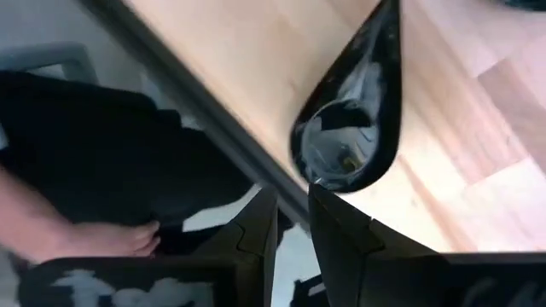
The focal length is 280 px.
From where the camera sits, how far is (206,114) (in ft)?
0.505

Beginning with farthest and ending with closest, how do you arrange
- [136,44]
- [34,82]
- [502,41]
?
[34,82] → [136,44] → [502,41]

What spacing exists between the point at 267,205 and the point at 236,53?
8.4cm

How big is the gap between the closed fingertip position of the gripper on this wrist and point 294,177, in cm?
5.1

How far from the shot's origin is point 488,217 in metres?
0.143

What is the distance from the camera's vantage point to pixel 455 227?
15.0 centimetres

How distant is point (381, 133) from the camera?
12.7cm

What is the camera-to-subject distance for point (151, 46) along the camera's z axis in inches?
5.69

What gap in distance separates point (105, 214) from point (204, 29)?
0.498 feet

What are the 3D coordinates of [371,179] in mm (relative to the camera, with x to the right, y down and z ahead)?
(51, 14, 143)

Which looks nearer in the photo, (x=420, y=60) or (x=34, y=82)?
(x=420, y=60)

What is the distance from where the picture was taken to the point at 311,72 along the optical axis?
0.132 meters

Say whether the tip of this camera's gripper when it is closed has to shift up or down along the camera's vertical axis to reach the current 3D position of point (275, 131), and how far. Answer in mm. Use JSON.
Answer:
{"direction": "up", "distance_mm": 30}

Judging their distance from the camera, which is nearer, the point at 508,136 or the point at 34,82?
the point at 508,136

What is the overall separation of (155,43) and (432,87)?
0.137m

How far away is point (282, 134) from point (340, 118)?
34mm

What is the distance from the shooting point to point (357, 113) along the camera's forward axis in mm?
124

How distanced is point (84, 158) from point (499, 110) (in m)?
0.234

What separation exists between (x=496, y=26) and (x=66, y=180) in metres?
0.256

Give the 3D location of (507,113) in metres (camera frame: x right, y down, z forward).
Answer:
(0.104, -0.017, 0.121)

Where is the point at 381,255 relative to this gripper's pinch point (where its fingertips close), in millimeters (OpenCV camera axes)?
(13, 3, -50)

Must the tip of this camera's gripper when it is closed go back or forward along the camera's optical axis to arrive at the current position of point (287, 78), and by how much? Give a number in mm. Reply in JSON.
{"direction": "forward", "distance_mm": 27}

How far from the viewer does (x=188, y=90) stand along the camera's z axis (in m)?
0.150

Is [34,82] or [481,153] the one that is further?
[34,82]

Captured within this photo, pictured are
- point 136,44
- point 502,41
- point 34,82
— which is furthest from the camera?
point 34,82

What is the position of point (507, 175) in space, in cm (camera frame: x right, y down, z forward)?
(11.3, 1.1, 13.2)

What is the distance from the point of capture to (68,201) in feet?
0.649
